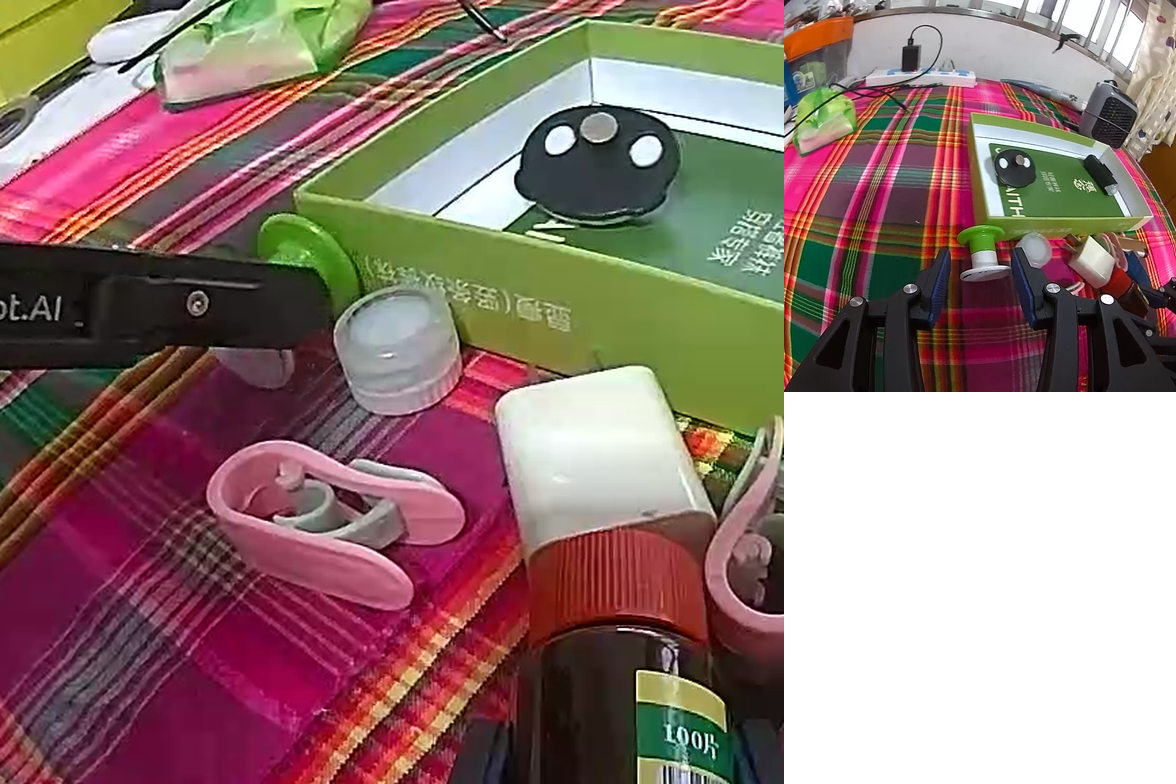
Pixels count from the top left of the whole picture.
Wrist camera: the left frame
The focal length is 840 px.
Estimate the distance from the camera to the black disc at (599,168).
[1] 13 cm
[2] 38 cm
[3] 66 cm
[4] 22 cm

4

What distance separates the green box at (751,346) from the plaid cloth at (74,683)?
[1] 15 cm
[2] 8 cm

1

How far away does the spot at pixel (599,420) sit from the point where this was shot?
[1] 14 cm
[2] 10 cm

1

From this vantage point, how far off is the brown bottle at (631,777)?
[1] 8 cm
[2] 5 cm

1

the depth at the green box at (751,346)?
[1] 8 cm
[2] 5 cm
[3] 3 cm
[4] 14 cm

4

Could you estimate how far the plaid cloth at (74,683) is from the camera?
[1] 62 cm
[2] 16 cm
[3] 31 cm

2

